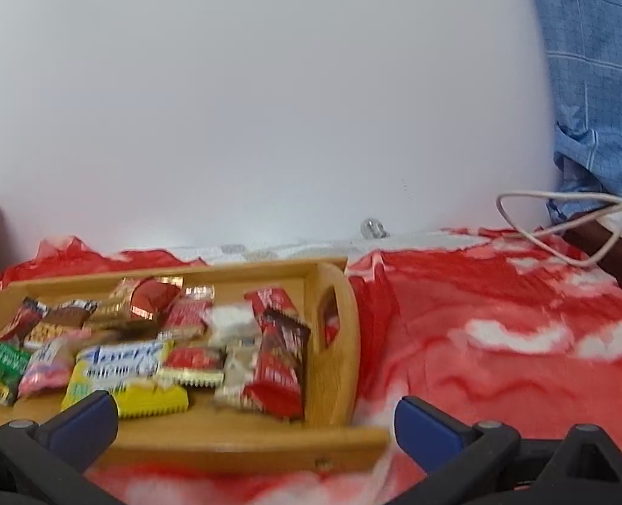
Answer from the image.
<question>Which of these two is further from the camera: point (513, 74), point (345, 337)?</question>
<answer>Point (513, 74) is deeper.</answer>
<question>Which of these two is further from the camera: point (444, 14), point (508, 477)?</question>
<answer>Point (444, 14) is deeper.</answer>
<question>Which of these two is further from the camera: point (22, 289), point (280, 140)?</question>
<answer>Point (280, 140) is deeper.</answer>
<question>If I'm looking through this camera, how far away is point (96, 406)? Roughly is fine.</question>
<answer>Depth: 106 mm.</answer>
<question>Tell me the distance between point (22, 289) and point (444, 14). Roughly is fine.</question>
<answer>Just about 679 mm.</answer>
